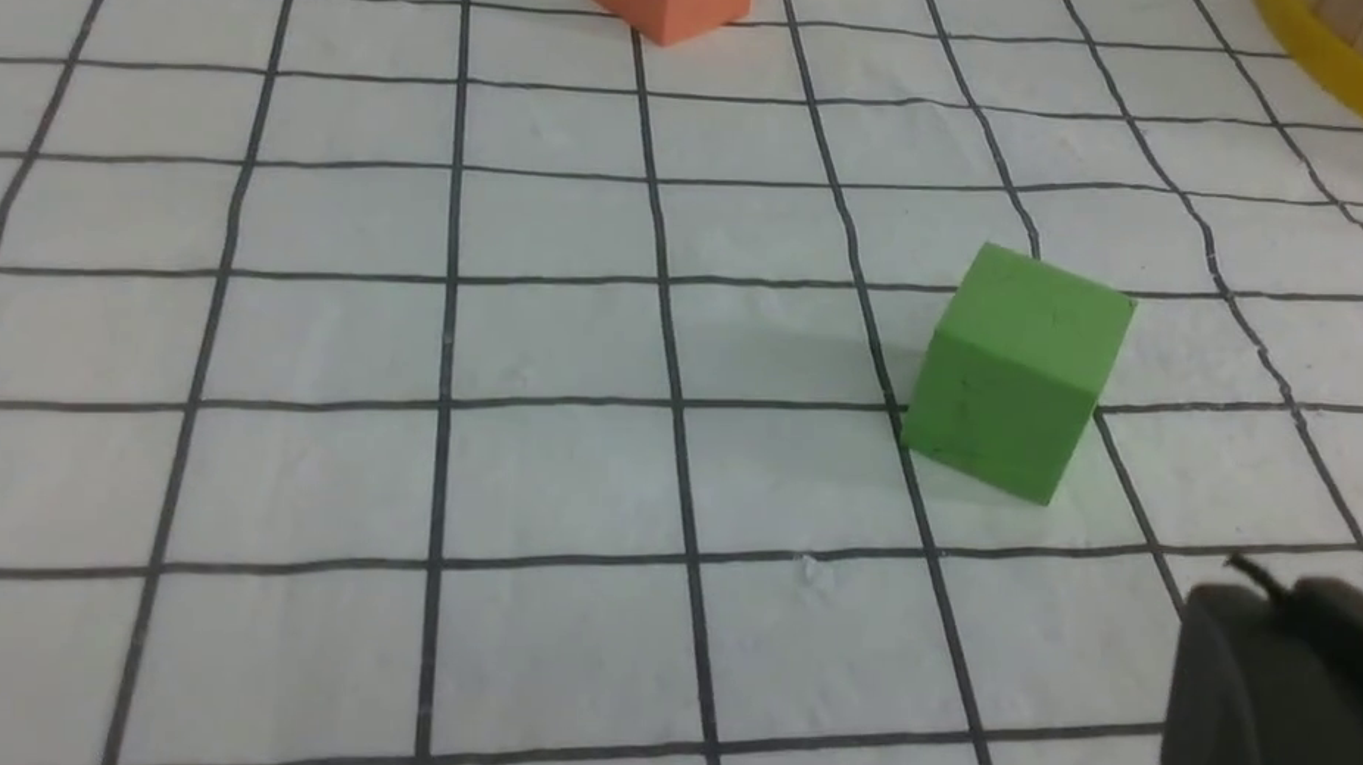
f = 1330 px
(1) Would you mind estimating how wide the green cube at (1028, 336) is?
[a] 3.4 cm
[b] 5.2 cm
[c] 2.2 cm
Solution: [a]
